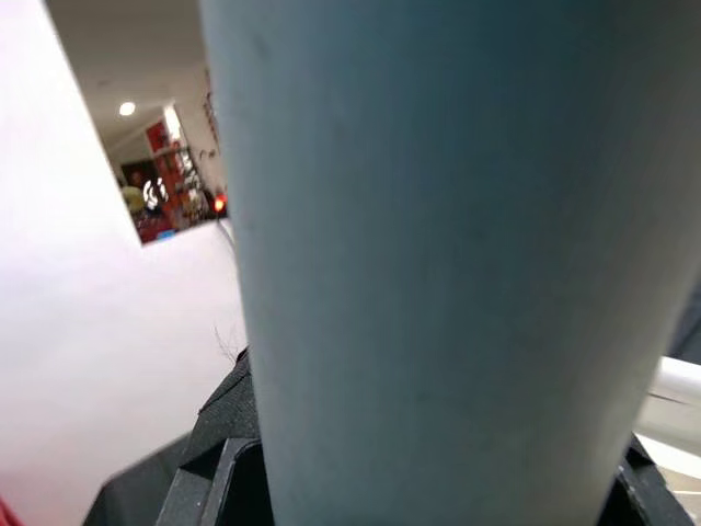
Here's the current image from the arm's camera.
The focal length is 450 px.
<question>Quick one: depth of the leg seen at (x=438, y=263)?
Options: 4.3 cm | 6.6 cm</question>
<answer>4.3 cm</answer>
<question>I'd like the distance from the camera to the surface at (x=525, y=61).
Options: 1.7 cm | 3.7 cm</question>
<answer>3.7 cm</answer>
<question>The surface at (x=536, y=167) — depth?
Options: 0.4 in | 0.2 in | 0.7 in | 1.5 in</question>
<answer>1.5 in</answer>
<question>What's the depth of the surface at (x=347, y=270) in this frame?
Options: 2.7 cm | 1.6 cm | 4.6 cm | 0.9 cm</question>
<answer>4.6 cm</answer>
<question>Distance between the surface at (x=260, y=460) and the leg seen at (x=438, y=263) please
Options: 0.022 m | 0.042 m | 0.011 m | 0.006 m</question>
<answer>0.042 m</answer>
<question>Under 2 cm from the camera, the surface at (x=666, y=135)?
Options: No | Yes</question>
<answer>No</answer>
